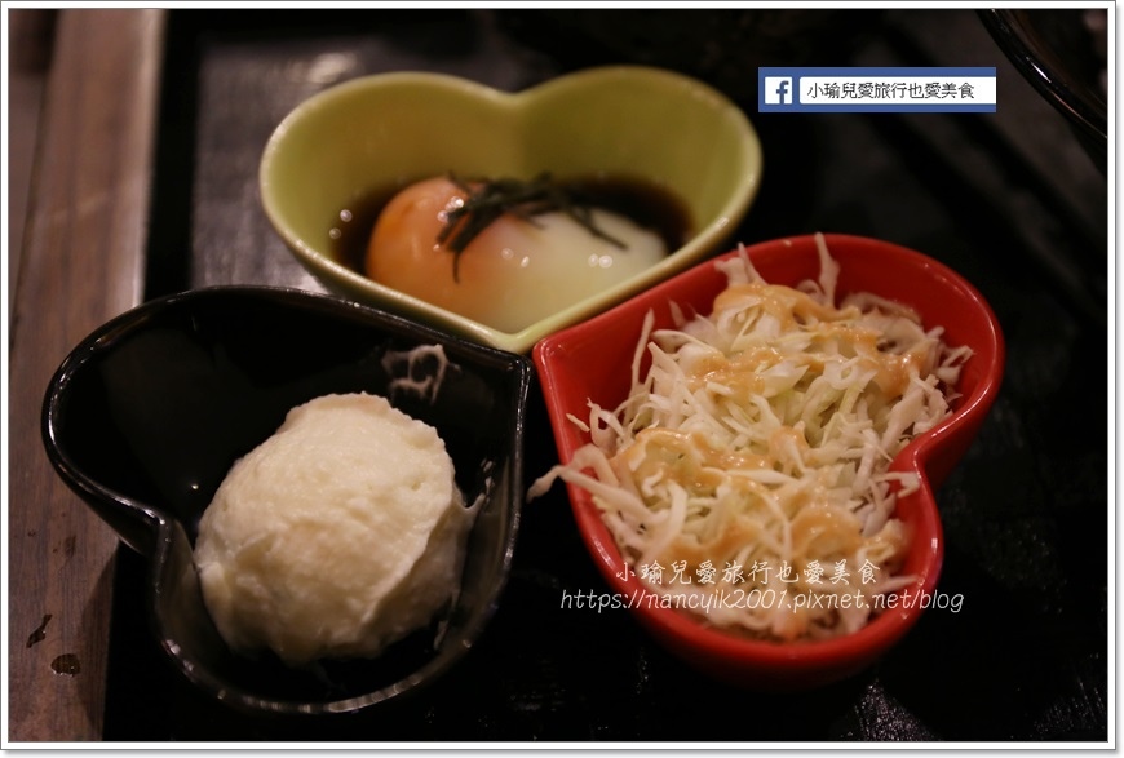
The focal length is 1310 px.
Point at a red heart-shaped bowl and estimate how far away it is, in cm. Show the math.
Position in the image: (925, 456)
Edges: (638, 619), (929, 258)
Span in pixels = √((929 - 638)² + (619 - 258)²) = 464 px
Actual span ≈ 7.9 cm
Distance from the camera = focal length · actual span / span in pixels = 1310 · 7.9 / 464 = 22.3 cm
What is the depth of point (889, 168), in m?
0.30
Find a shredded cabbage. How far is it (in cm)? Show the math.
Position in the image: (770, 452)
Edges: (666, 595), (879, 297)
Span in pixels = √((879 - 666)² + (595 - 297)²) = 366 px
Actual span ≈ 6.0 cm
Distance from the camera = focal length · actual span / span in pixels = 1310 · 6.0 / 366 = 21.5 cm
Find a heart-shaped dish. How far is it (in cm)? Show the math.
Position in the image: (496, 147)
Edges: (260, 178), (760, 151)
Span in pixels = √((760 - 260)² + (178 - 151)²) = 501 px
Actual span ≈ 10.7 cm
Distance from the camera = focal length · actual span / span in pixels = 1310 · 10.7 / 501 = 28.0 cm
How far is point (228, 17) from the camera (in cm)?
33.5
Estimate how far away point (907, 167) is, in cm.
30.3
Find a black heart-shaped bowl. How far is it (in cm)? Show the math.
Position in the image: (225, 407)
Edges: (54, 380), (512, 546)
Span in pixels = √((512 - 54)² + (546 - 380)²) = 487 px
Actual span ≈ 8.4 cm
Distance from the camera = focal length · actual span / span in pixels = 1310 · 8.4 / 487 = 22.6 cm
